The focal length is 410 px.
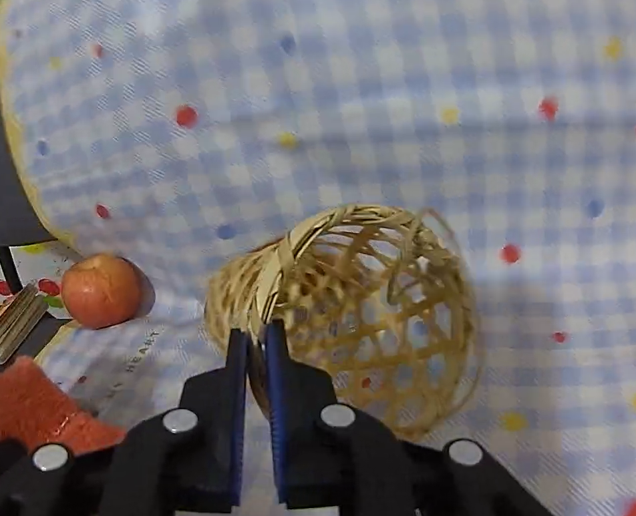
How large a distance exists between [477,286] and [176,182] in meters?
0.245

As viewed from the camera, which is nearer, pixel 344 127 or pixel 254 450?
pixel 254 450

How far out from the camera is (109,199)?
316 millimetres

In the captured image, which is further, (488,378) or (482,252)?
(482,252)

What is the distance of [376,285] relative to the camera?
21.0 centimetres

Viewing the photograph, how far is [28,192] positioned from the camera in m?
0.331

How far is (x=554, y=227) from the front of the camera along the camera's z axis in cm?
27.7

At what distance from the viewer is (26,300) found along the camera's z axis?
1.240ft

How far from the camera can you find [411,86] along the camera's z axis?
0.796 feet

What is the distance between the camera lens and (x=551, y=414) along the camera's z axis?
0.203 meters

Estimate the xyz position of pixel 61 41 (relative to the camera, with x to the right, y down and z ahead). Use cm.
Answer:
(-20.4, -18.0, 25.5)

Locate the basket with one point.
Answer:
(359, 318)

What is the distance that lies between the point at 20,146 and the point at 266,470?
354mm

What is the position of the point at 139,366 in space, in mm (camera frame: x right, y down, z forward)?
(-139, 88, 298)

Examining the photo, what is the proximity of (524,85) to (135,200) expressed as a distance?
305 millimetres

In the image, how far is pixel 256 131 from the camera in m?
0.273

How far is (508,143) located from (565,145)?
4.5 cm

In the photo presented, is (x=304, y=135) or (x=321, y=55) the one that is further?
(x=304, y=135)
